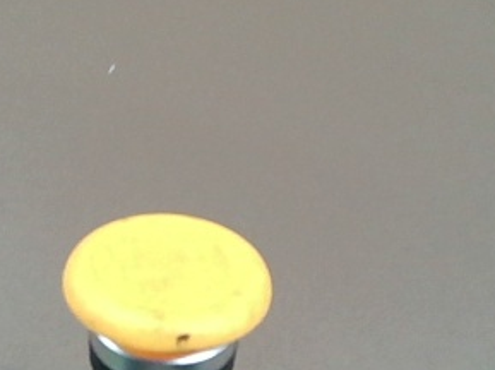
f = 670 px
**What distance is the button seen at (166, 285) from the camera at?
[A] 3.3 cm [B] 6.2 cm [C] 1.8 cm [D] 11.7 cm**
[D]

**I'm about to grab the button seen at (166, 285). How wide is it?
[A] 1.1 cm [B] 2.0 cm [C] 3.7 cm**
[C]

